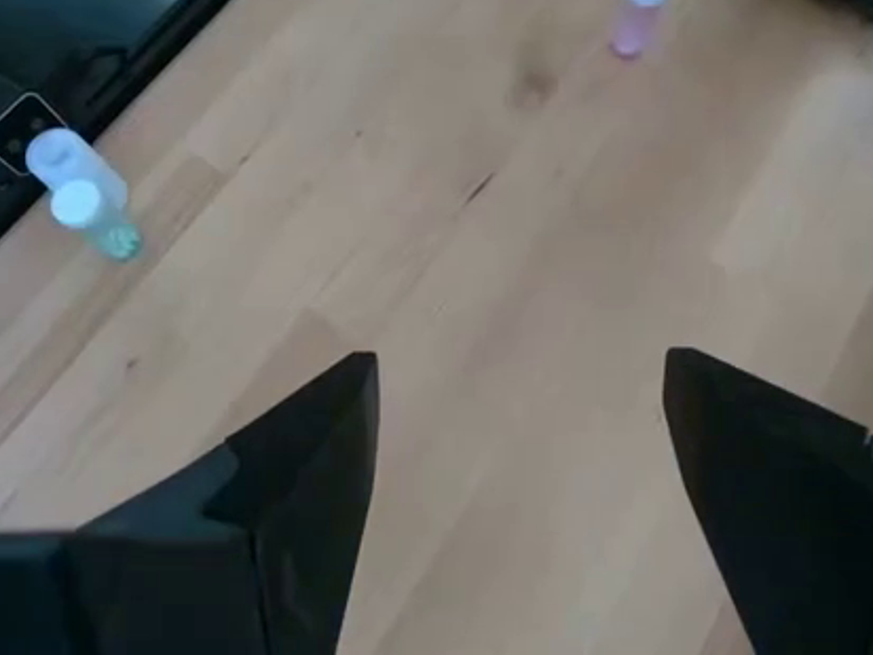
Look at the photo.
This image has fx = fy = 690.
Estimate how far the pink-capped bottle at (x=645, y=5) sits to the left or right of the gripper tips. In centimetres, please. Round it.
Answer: 10 centimetres to the right.
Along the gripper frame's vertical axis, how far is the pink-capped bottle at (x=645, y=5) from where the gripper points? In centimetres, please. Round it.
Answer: 6 centimetres up.
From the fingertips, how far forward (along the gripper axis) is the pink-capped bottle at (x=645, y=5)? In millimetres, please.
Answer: About 362 millimetres.
